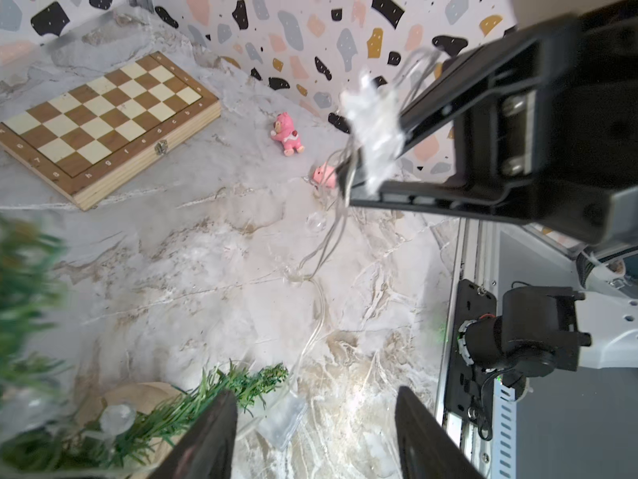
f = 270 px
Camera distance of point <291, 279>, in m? 0.366 m.
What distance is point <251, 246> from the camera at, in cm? I'd estimate 36.8 cm.
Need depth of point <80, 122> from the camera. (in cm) 33.7 cm or so.
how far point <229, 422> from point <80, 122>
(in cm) It comes to 41.7 cm.
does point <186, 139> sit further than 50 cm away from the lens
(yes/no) No
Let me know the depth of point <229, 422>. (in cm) Around 8.0 cm.
